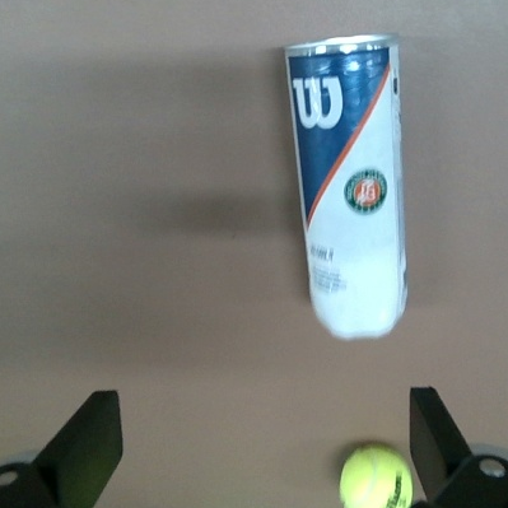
left/right shift for the can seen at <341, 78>:
right: 0.04 meters
the ball seen at <376, 476> alignment move from the gripper's centerline:
right: 0.08 meters and down: 0.21 meters
Vertical end effector aim correction toward the can (wrist cam):
up
